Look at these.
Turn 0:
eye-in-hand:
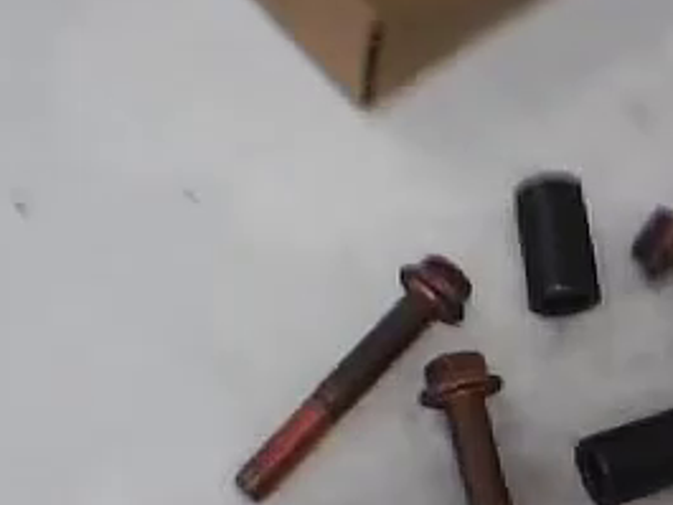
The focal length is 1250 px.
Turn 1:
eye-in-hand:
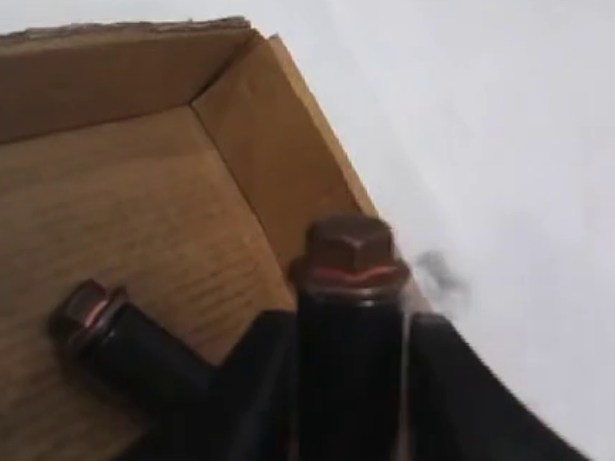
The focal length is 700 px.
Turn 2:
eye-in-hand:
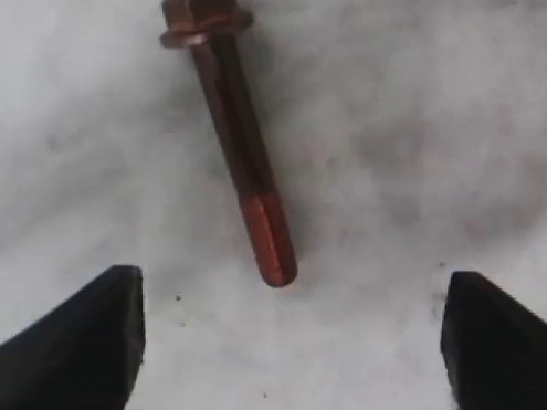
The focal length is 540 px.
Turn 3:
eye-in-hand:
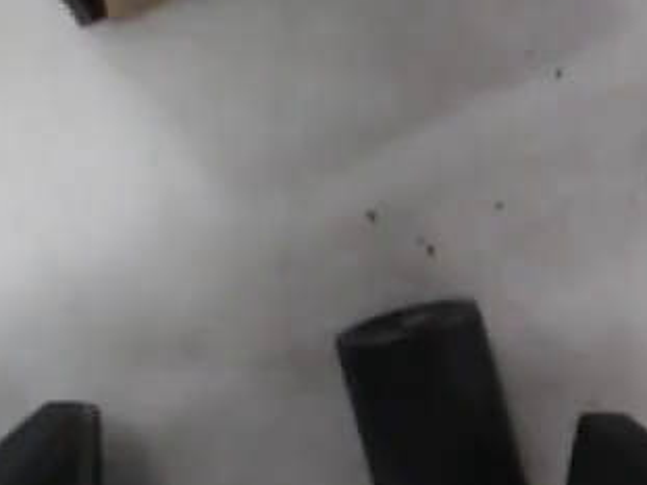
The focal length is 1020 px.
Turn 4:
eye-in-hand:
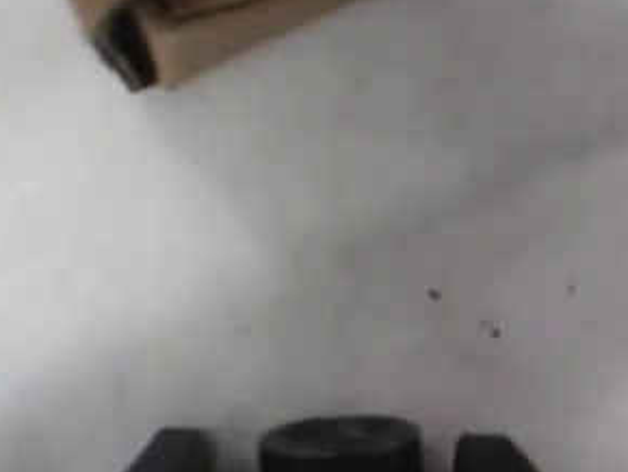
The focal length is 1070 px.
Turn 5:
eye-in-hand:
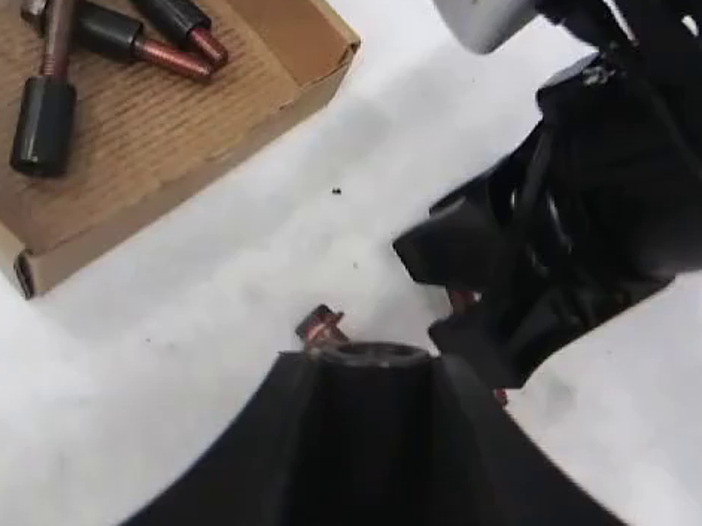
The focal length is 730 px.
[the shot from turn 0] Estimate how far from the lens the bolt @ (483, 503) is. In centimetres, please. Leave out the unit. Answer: 28.4
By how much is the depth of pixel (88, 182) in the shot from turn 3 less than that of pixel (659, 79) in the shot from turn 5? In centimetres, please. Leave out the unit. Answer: 4.2
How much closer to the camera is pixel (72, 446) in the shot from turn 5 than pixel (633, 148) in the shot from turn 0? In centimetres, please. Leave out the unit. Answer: 10.0
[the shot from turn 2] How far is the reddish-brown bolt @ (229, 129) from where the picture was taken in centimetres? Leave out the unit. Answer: 12.7
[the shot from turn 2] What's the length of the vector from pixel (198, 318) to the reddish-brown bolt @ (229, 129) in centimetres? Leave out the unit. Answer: 5.8
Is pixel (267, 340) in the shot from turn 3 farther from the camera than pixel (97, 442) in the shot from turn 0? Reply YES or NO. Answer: NO
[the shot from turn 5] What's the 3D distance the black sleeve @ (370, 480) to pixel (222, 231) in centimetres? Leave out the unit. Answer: 19.2
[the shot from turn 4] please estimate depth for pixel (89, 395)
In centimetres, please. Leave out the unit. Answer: 12.8
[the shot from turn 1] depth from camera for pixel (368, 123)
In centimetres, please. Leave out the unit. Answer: 29.4
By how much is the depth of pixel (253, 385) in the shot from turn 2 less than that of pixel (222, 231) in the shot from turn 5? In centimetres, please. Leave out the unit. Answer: 12.0
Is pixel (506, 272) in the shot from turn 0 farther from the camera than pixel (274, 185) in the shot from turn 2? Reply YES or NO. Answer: YES
